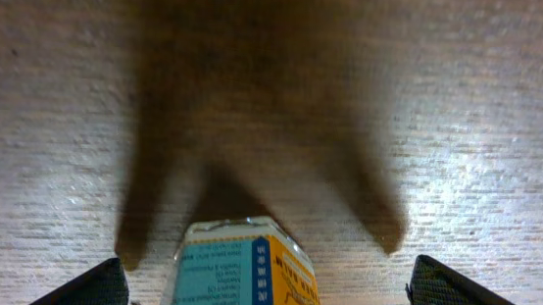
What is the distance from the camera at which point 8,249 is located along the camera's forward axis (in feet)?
0.303

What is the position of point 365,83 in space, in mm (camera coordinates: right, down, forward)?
(21, -16, 73)

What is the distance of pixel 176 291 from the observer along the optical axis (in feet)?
0.226

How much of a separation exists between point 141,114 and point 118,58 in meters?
0.013

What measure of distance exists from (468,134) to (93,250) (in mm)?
110

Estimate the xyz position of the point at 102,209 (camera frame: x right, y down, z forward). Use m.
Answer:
(-0.046, 0.016, 0.087)

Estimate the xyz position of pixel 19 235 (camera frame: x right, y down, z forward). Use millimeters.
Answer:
(-72, 24, 90)

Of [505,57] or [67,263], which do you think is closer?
[505,57]

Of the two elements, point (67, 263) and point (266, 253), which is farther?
point (67, 263)

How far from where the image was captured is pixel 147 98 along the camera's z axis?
71 mm

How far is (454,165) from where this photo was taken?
0.279ft

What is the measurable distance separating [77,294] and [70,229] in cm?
2.4

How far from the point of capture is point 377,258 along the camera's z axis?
10.3 cm

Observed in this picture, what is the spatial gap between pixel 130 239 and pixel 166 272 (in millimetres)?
17

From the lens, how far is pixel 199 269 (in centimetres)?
7.3

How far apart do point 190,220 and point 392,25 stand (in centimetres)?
7.0

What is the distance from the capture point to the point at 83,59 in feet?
0.219

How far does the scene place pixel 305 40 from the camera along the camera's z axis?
0.219 feet

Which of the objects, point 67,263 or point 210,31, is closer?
point 210,31

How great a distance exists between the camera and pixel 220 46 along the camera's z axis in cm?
6.6

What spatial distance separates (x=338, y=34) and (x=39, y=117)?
2.73 inches
